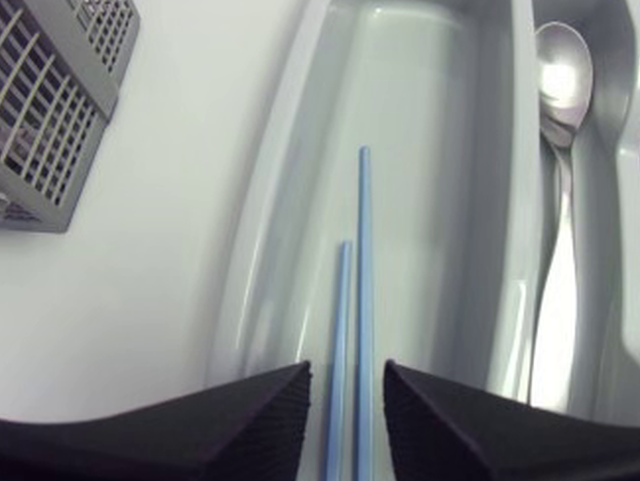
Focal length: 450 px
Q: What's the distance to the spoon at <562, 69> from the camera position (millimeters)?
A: Looks like 186 millimeters.
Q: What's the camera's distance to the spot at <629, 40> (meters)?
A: I'd estimate 0.161 meters.
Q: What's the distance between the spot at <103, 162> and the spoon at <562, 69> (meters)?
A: Around 0.236 meters.
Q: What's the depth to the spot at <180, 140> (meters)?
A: About 0.211 meters from the camera.
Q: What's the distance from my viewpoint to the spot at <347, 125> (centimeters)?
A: About 20.4 centimeters from the camera.
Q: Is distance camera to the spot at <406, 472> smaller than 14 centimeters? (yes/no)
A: yes
